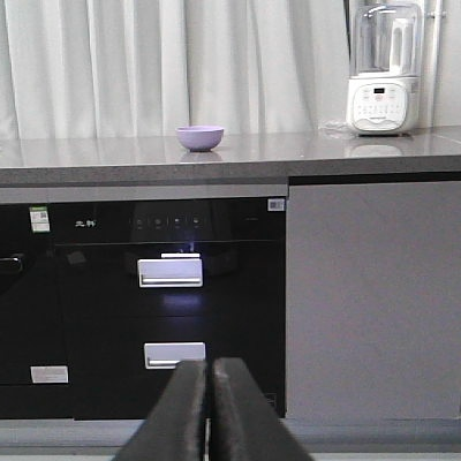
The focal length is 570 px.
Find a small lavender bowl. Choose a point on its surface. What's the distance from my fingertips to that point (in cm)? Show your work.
Where the fingertips would meet: at (210, 404), depth ≈ 12.0 cm
Small lavender bowl: at (197, 137), depth ≈ 148.0 cm
Forward = object depth - fingertip depth = 148.0 - 12.0 = 136.0 cm
Right of the fingertips ≈ -3.3 cm
Down from the fingertips ≈ -35.2 cm
Straight-line distance = √(forward² + right² + down²) = √(136.0² + (-3.3)² + (-35.2)²) = 140.5 cm
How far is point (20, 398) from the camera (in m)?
1.592
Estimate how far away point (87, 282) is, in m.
1.471
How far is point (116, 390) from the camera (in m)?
1.573
